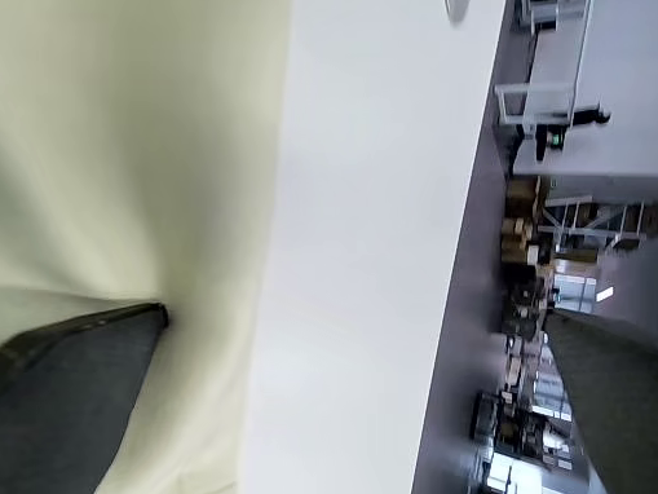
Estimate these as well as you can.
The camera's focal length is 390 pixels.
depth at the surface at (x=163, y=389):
9.0 cm.
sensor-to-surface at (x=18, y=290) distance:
7.1 cm.
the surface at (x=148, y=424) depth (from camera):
8.8 cm.
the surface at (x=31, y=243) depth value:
7.1 cm.
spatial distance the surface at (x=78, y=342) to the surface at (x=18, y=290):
1.6 cm.
